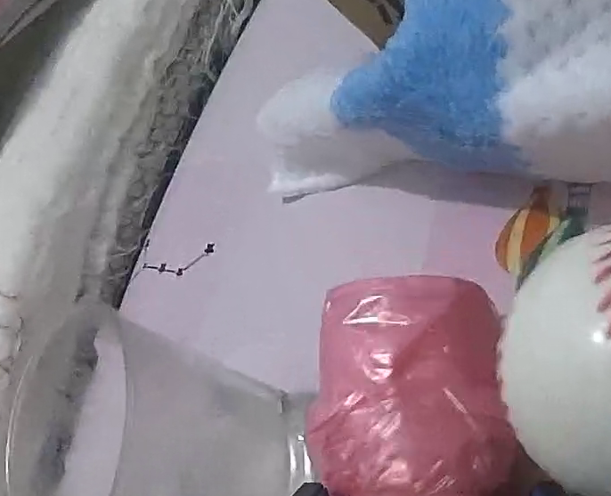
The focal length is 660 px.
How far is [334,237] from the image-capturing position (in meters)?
0.241

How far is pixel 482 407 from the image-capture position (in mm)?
126

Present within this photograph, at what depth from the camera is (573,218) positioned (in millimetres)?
180

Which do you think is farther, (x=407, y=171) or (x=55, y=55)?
(x=55, y=55)

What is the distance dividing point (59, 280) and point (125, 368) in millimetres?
169

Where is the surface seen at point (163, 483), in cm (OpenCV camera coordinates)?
(-4.1, 6.3, 17.4)

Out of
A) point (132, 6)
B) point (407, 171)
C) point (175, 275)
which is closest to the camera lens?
point (407, 171)

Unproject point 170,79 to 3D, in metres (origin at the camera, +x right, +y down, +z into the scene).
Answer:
(-0.074, -0.090, 0.345)

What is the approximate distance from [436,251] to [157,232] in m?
0.163

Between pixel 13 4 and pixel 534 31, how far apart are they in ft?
1.047

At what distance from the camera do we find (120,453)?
6.49 inches

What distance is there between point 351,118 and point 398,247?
0.049m

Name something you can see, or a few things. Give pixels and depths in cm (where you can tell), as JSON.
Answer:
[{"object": "blue-and-white cloth", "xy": [525, 68], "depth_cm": 14.5}, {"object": "pink plastic bag roll", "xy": [409, 406], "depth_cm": 12.7}, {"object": "clear glass cup", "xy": [124, 433]}]

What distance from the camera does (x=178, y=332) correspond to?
279 mm

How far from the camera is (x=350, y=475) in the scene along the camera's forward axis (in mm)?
126

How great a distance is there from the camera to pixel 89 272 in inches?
12.68

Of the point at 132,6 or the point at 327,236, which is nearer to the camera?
the point at 327,236

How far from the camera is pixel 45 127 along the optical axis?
324 mm
